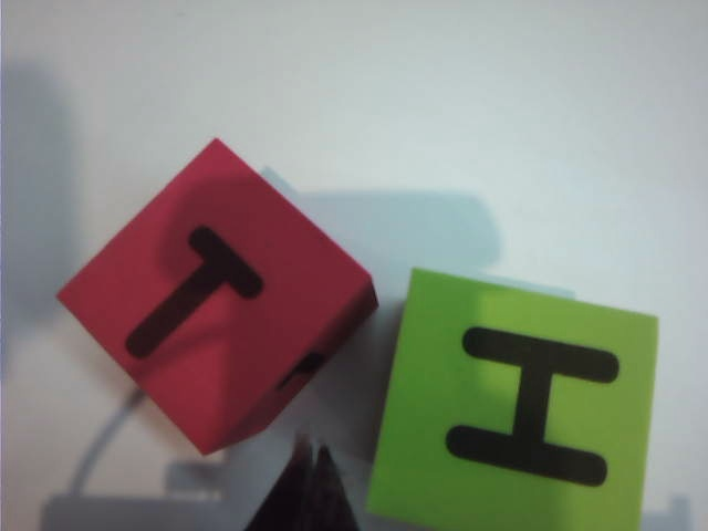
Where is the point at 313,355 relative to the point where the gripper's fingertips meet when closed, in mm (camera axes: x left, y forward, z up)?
(2, 24, 15)

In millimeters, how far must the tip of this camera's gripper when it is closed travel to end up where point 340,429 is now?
55

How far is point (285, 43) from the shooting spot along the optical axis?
0.179m

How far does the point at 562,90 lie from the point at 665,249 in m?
0.061

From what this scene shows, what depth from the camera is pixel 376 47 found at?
0.578ft

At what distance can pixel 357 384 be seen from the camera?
15.2 cm

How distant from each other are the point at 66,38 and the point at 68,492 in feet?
0.513

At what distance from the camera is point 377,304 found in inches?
5.92

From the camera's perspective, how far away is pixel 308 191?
166 mm

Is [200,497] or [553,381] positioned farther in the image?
[200,497]

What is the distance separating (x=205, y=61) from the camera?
0.179 metres

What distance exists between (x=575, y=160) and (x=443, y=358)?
0.096 m

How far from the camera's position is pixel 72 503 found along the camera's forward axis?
15.0 centimetres

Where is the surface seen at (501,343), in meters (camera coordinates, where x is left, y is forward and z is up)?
(-0.029, 0.103, -0.016)

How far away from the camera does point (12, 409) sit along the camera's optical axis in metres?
0.157

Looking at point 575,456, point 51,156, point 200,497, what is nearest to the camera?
point 575,456

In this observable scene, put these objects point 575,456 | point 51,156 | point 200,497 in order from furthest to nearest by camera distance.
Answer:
1. point 51,156
2. point 200,497
3. point 575,456

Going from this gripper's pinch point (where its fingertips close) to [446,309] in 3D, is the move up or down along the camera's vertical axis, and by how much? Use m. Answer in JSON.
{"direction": "up", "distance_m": 0.028}

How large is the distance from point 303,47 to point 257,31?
18mm

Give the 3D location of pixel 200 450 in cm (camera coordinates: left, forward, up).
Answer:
(3.2, 10.3, -3.8)

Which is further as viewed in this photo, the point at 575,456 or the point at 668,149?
the point at 668,149

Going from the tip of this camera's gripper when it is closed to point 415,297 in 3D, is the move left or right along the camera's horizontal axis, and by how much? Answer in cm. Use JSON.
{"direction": "right", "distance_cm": 2.1}

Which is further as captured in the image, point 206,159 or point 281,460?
point 281,460

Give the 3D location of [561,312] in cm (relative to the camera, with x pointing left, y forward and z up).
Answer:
(-4.1, 10.4, -1.0)

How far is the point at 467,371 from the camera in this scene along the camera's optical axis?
10.2 cm

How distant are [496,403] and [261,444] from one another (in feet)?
0.261

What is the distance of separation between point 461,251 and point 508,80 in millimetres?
62
